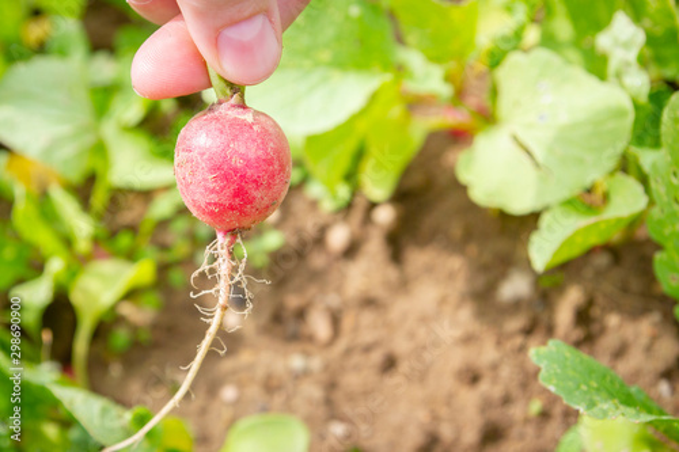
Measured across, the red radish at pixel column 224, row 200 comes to 1 inch.
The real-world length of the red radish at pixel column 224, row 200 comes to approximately 4 inches.
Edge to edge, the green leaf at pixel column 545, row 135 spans 2 inches.
